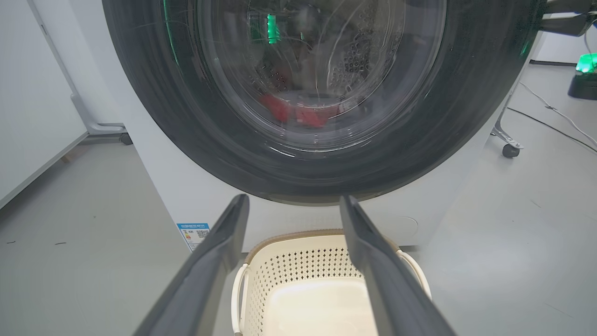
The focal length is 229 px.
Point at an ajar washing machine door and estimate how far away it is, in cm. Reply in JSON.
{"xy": [154, 107], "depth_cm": 27.4}
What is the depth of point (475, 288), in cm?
46.6
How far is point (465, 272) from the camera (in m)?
0.496
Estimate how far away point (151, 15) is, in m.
0.236
